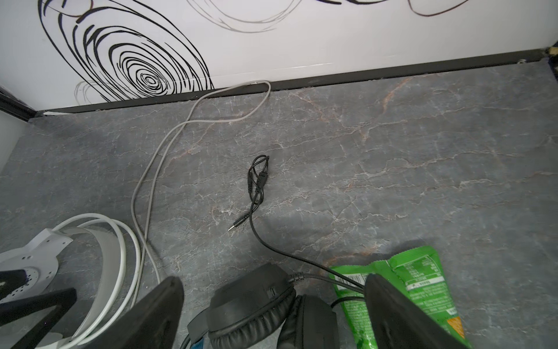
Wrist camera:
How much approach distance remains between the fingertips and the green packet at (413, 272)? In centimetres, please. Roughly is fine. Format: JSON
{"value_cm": 9}

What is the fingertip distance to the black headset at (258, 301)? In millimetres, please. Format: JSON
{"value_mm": 110}

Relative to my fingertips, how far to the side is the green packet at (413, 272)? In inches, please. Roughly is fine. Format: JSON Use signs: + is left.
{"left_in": -6}

